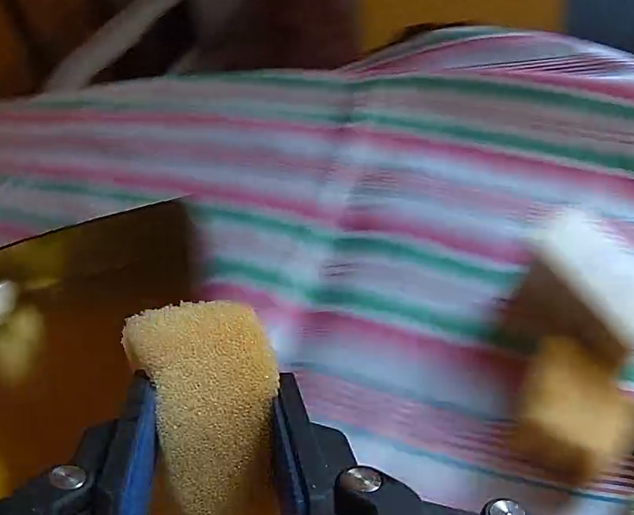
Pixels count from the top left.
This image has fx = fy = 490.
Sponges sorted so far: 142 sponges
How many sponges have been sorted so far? 142 sponges
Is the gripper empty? No, it's holding something.
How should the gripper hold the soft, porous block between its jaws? Gently, without squeezing it too hard.
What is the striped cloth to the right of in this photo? The striped cloth extends to the right of the shiny golden-brown container.
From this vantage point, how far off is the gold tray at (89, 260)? Depth: 34.2 cm.
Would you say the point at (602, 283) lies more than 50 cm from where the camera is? No.
